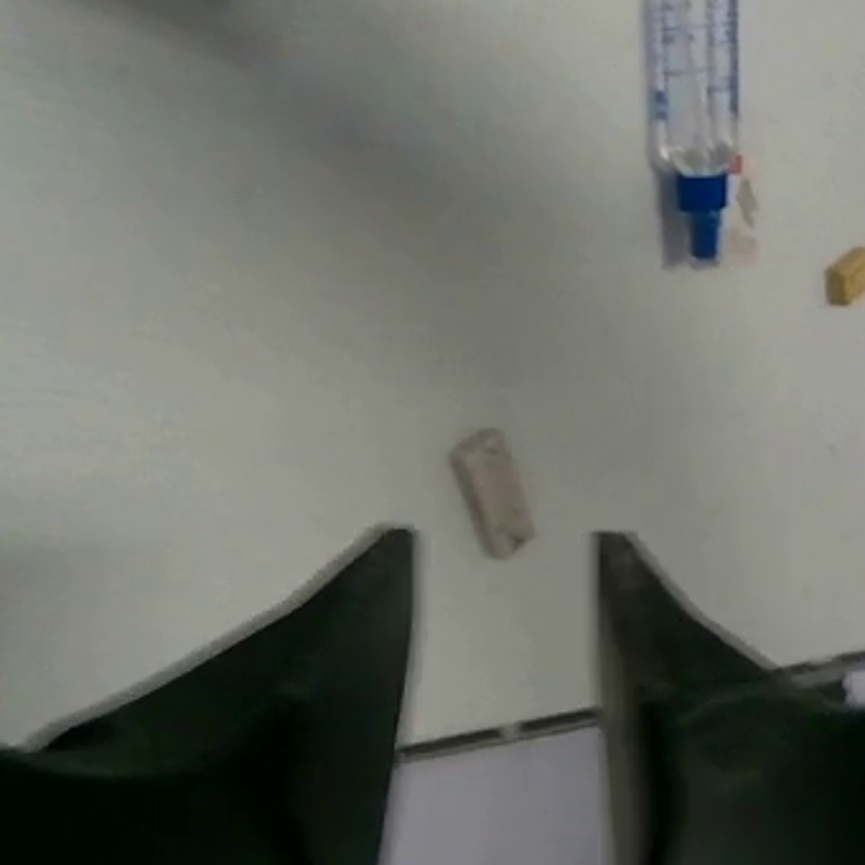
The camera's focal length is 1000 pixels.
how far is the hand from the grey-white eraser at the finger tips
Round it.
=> 25 cm
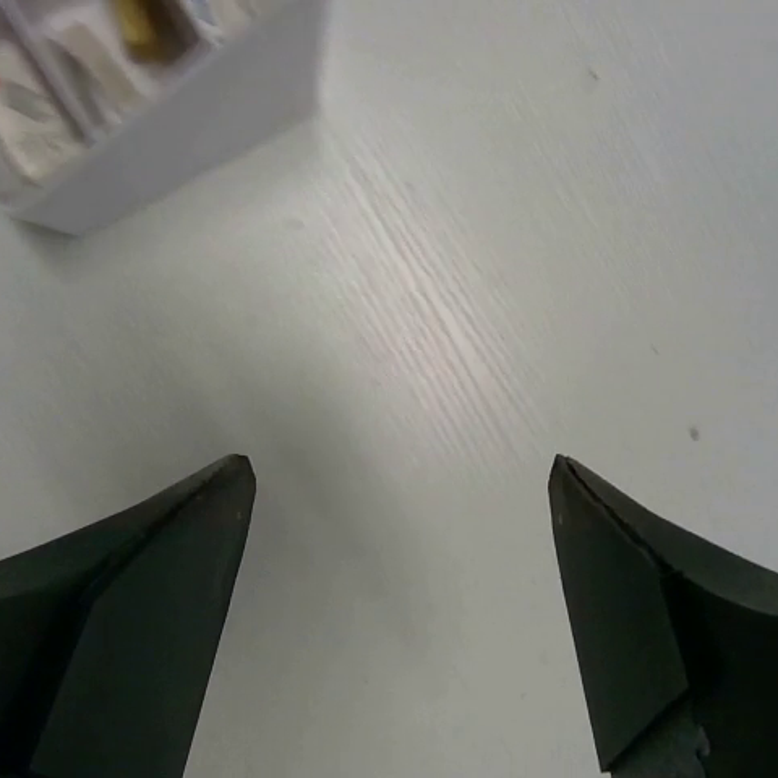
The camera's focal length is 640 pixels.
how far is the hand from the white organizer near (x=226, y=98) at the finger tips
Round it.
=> 17 cm
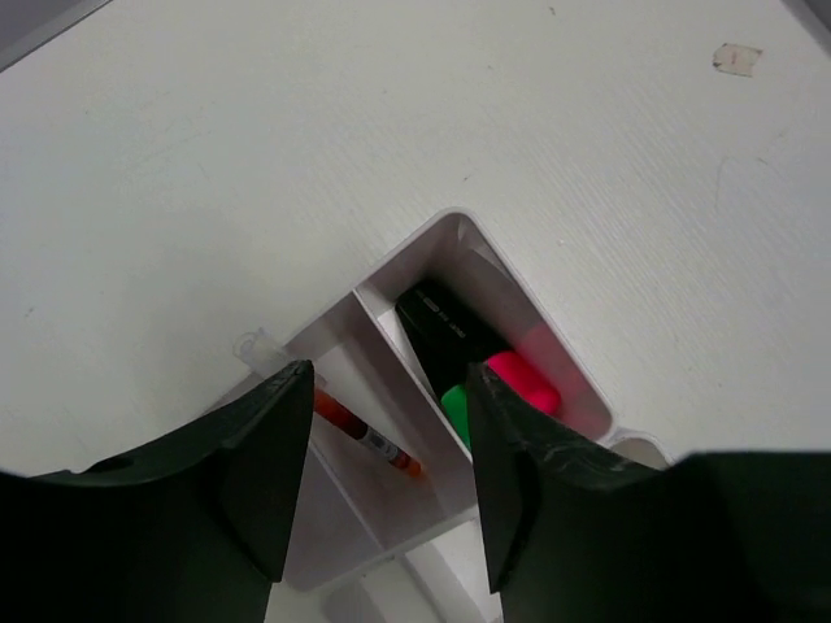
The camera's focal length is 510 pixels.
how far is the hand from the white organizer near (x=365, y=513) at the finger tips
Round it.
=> 9 cm
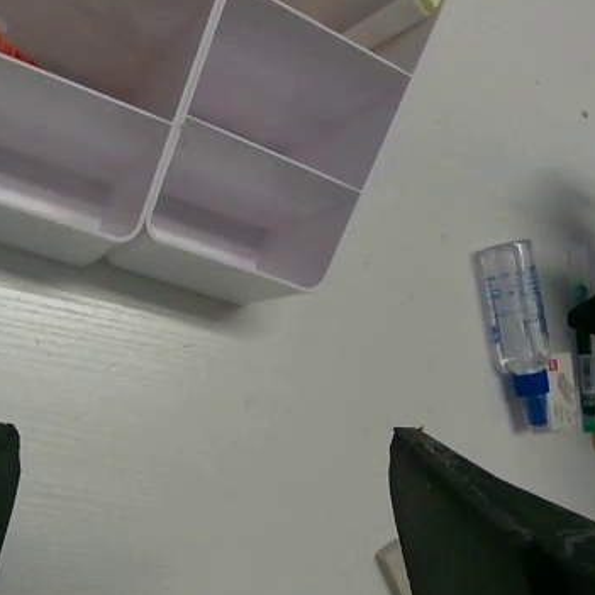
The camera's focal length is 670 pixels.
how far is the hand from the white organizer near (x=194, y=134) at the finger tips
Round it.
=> 18 cm
